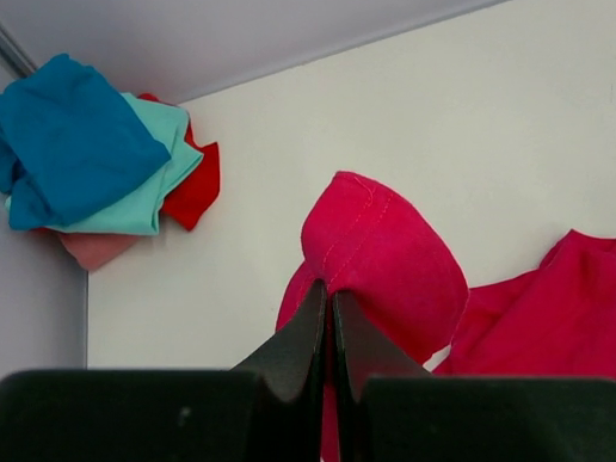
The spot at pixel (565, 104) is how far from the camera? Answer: 24.8 inches
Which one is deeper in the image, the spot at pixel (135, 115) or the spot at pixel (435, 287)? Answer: The spot at pixel (135, 115)
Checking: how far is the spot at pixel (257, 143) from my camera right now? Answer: 28.0 inches
